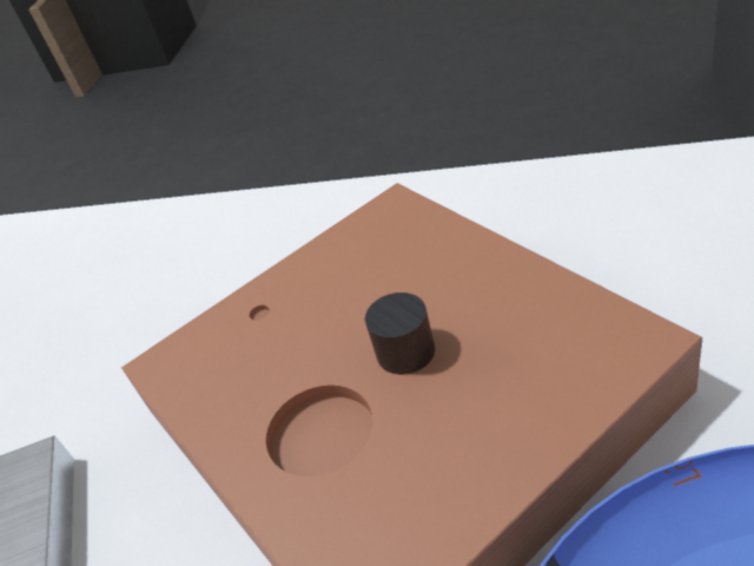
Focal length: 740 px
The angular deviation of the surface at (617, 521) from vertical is 46°.
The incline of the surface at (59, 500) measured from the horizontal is 90°.
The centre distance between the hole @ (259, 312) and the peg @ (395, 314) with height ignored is 0.08m.
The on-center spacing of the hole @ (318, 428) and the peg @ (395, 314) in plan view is 0.05m.
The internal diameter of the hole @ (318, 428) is 0.04m.
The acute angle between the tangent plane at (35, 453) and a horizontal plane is 0°.
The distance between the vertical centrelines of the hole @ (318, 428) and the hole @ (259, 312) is 0.08m.
